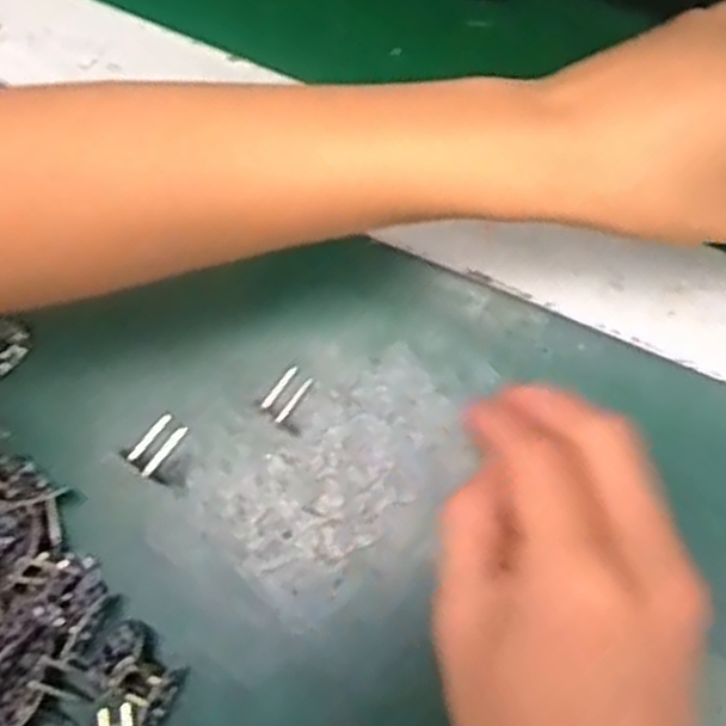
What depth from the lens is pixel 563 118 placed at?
276mm

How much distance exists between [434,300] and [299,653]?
136 mm

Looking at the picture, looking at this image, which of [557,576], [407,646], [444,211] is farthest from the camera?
[407,646]

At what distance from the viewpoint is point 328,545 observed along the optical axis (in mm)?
365

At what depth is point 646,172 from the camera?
0.272 metres

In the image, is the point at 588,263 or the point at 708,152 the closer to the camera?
the point at 708,152

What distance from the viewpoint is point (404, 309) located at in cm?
37.3

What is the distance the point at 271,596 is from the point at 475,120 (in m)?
0.190

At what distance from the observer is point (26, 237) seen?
0.909ft

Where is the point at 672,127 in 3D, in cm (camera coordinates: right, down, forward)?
(9.2, -7.0, 26.5)

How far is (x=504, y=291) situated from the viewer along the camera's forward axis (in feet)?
1.212

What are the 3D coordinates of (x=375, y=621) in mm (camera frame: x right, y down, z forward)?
(6, 91, 358)

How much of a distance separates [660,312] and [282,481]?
0.159 metres

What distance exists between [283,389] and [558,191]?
0.477 ft

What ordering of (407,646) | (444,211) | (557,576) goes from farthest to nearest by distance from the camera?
(407,646)
(444,211)
(557,576)

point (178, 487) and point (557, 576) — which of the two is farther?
point (178, 487)

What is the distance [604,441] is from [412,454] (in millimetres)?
105

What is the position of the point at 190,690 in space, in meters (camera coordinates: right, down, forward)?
(-0.059, 0.113, 0.366)

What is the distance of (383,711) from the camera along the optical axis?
1.153ft

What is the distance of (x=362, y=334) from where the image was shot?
0.374 meters

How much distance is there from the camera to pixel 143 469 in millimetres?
377

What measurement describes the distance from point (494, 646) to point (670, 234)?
130mm
